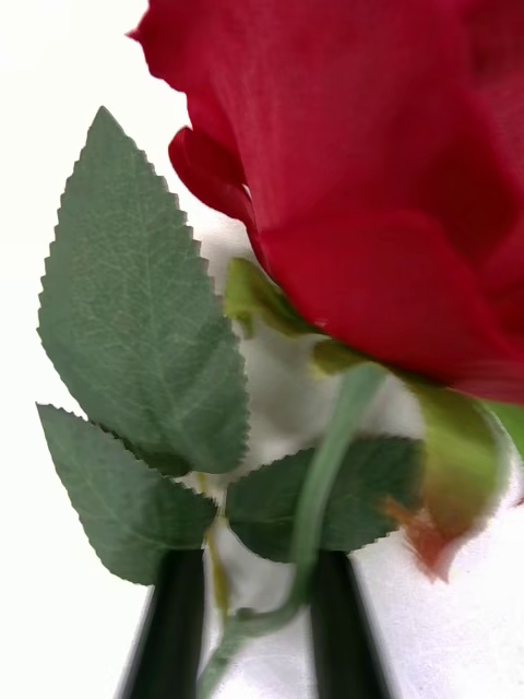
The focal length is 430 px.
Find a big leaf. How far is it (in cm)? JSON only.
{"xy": [130, 309], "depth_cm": 7.9}
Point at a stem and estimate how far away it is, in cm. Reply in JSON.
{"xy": [357, 389], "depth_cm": 10.1}
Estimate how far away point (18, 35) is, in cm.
11.8
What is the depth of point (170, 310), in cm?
7.7
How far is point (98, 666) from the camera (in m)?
0.126
